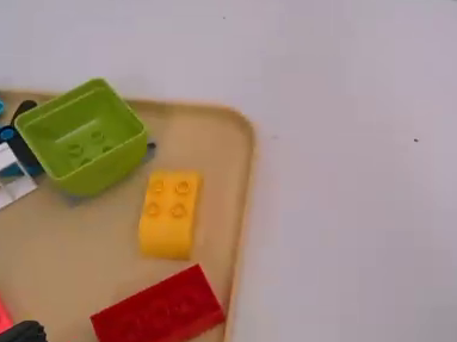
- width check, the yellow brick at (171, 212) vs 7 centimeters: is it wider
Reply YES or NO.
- NO
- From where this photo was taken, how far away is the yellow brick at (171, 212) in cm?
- 28.8 centimeters
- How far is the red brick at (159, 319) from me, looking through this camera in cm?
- 25.0 centimeters
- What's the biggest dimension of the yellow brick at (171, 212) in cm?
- 5.7 centimeters
